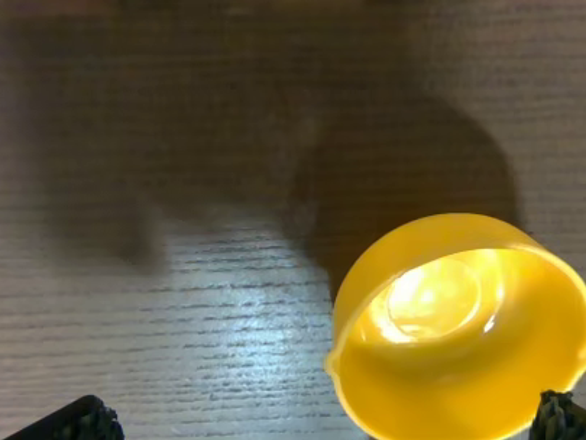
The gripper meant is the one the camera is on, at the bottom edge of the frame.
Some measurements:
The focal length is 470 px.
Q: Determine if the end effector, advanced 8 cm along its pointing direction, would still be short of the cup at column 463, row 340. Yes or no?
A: no
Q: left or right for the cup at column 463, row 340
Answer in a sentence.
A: With respect to the fingers, the cup at column 463, row 340 is located on the right.
